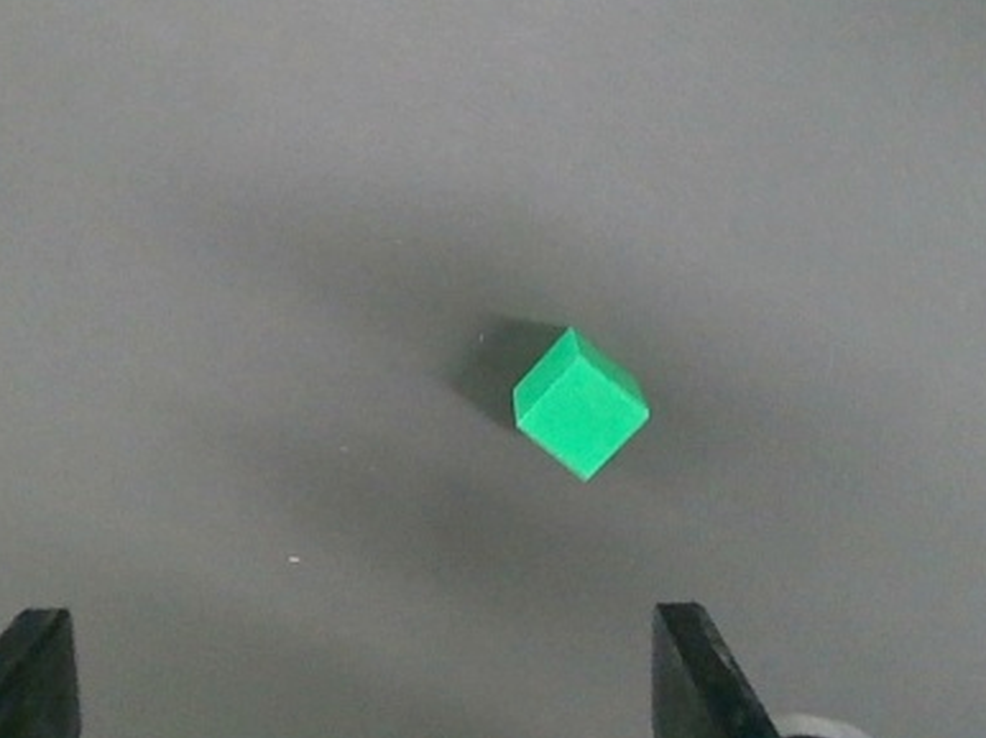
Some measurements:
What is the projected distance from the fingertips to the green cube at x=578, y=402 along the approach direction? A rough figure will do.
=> 0.20 metres
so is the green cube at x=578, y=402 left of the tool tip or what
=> no
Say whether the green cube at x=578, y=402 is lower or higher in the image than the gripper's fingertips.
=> higher
